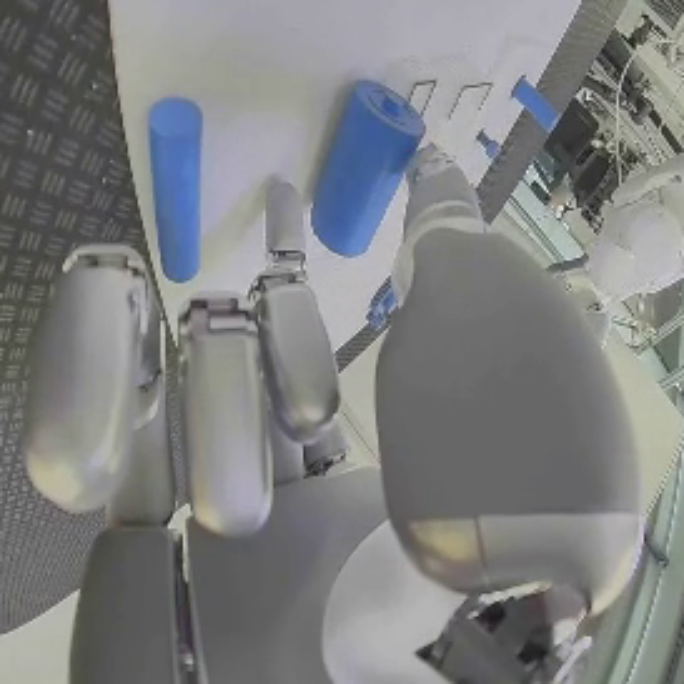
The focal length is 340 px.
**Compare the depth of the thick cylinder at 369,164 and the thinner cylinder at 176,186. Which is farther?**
The thick cylinder.

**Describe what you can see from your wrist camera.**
A grey robotic hand with several jointed fingers reaches over a white surface that holds blue cylinders and a few smaller blue pieces. Dark patterned flooring lies to the left, and cluttered equipment with some white machinery is visible on the right.

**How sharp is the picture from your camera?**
Slightly soft and low-resolution

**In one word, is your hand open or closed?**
Open

